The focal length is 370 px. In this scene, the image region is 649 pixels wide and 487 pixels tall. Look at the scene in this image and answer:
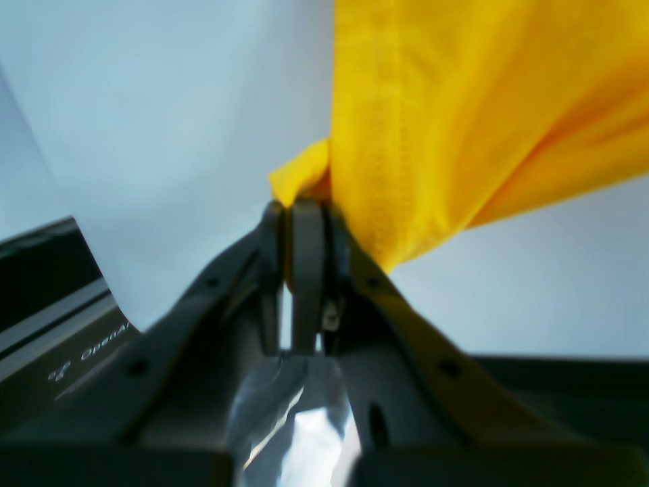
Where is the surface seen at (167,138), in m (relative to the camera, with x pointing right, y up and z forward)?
(-0.107, 0.072, 0.243)

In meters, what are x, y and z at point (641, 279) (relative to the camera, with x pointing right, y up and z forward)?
(0.135, -0.016, 0.165)

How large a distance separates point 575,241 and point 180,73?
229 millimetres

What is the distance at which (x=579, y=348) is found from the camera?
0.189m

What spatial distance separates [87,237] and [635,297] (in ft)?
1.297

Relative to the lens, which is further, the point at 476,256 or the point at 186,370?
the point at 476,256

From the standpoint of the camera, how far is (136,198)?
0.914 feet

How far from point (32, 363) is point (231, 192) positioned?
3.412 feet

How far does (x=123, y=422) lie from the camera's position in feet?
0.163

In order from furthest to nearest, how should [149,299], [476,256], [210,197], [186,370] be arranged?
[149,299]
[210,197]
[476,256]
[186,370]

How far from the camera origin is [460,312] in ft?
0.679

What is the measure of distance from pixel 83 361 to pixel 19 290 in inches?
11.43

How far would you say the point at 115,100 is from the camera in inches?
9.81

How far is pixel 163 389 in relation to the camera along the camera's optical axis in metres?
0.056

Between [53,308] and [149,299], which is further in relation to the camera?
[53,308]

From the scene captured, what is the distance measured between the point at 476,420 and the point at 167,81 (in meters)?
0.245

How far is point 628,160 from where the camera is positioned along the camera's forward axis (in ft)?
0.413

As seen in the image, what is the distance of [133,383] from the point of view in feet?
0.184

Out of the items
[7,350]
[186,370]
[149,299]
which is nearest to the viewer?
[186,370]

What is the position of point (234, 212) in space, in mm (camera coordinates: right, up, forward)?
(-60, 21, 242)

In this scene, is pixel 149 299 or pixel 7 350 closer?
pixel 149 299

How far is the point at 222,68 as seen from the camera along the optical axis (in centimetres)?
20.7

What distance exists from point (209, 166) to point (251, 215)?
4.2cm
